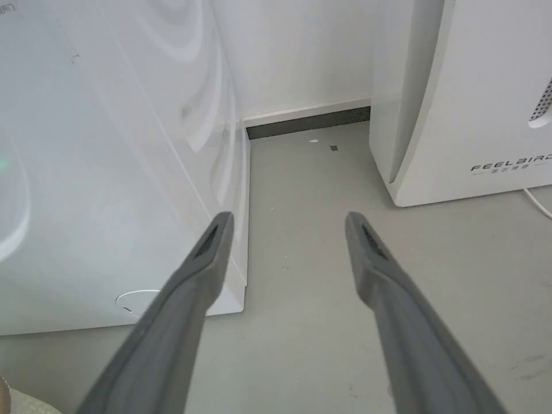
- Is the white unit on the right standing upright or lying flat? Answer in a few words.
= Standing upright
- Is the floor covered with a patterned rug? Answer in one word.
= No
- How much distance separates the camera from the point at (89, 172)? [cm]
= 22.7
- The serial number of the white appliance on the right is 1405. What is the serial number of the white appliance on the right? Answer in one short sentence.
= Its serial number is 1405.
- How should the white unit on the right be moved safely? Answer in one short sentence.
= Keep it upright and take care not to pull on its cord.
